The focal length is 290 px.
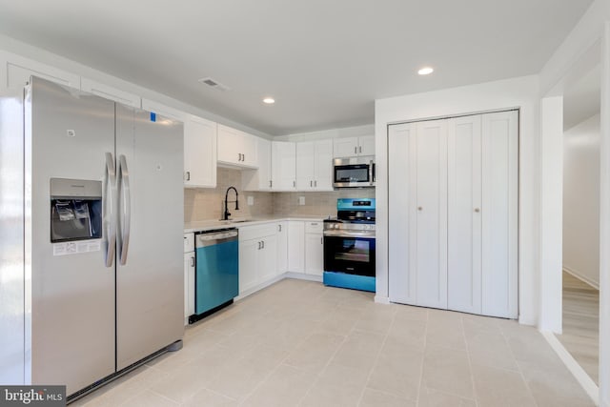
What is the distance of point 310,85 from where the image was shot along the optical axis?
294cm

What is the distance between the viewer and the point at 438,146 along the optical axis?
3123 millimetres

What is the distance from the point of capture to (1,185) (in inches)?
64.3

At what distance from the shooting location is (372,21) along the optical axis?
1.90 m

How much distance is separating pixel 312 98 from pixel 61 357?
3045mm

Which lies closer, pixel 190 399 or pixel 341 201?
pixel 190 399

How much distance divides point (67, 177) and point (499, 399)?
2861 mm

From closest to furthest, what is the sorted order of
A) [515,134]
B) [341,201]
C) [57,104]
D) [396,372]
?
[57,104], [396,372], [515,134], [341,201]

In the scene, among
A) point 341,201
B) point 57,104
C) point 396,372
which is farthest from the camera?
point 341,201

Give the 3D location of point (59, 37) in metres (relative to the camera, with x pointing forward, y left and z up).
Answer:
(2.05, 1.75, 1.18)

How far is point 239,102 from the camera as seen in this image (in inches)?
135

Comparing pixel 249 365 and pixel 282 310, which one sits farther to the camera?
pixel 282 310

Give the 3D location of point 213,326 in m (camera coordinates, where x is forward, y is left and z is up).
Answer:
(2.77, 0.87, -1.18)

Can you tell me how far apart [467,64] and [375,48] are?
0.91 m

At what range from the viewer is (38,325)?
154 cm

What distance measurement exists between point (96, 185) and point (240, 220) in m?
2.44

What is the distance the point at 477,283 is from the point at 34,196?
11.9 ft

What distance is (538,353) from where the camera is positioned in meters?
2.25

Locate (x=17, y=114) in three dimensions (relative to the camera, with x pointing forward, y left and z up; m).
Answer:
(1.58, 1.58, 0.49)

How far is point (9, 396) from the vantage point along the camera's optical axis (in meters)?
1.56

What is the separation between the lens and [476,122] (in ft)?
9.76

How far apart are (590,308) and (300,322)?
318cm

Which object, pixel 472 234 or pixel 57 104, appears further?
pixel 472 234
